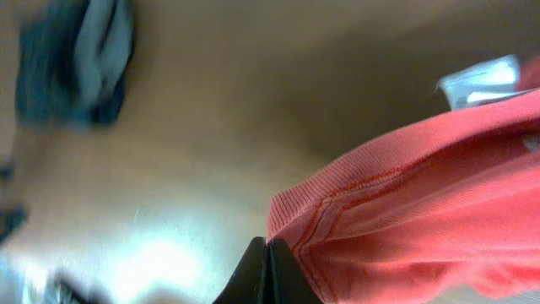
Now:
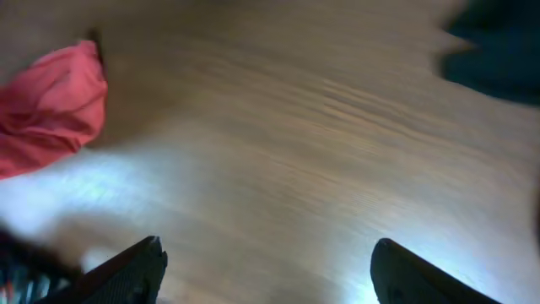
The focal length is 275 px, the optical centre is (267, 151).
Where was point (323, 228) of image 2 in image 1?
out of view
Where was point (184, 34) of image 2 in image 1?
[244, 144]
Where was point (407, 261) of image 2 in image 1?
on the gripper
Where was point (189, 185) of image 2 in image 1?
hidden
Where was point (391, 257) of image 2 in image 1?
on the gripper
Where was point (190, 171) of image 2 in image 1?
hidden
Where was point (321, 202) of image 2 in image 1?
out of view
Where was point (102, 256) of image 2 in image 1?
out of view
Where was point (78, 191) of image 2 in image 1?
[160, 284]
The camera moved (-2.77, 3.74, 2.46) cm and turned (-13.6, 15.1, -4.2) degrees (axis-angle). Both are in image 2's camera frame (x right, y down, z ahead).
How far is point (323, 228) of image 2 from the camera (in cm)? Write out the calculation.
Same point in image 1: out of view, so can't triangulate
Estimated depth ≈ 31.2 cm
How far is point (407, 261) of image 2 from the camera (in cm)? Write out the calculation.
Same point in image 1: it moves with the camera, so can't triangulate
Estimated depth ≈ 7.4 cm
